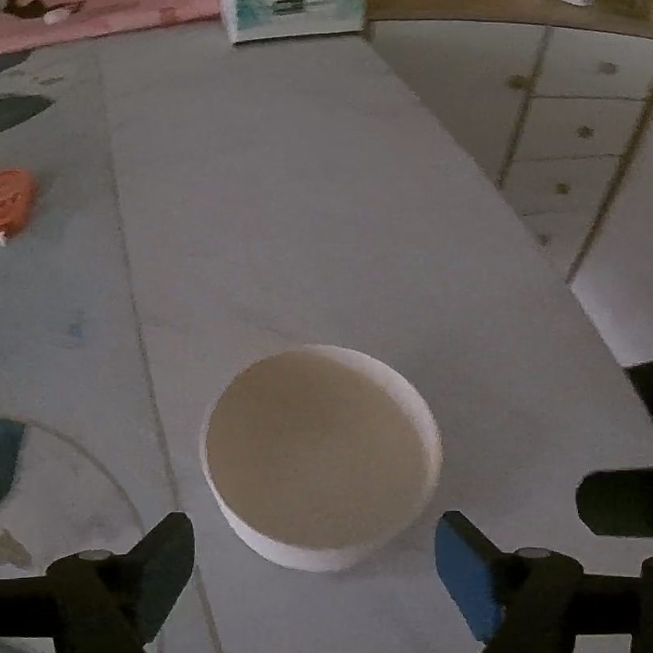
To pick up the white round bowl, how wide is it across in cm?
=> Around 11.3 cm
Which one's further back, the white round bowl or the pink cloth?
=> The pink cloth
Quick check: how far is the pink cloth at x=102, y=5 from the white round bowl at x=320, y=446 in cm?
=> Around 76.0 cm
